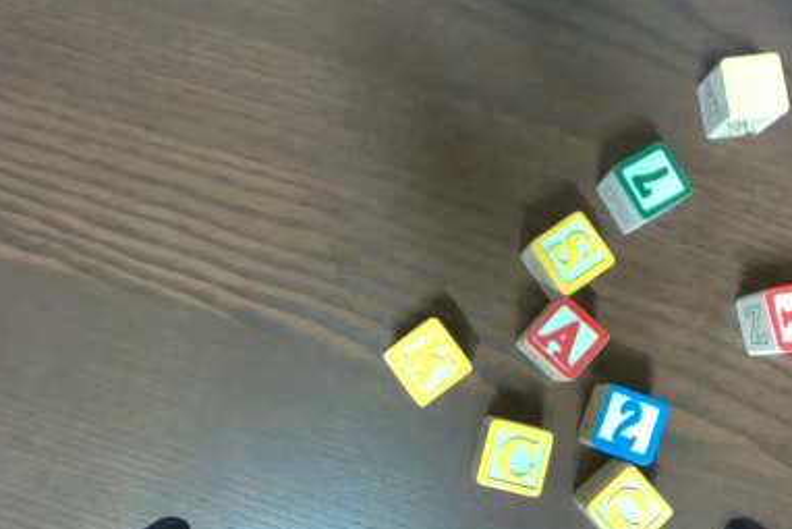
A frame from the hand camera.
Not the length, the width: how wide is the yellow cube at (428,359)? 31 millimetres.
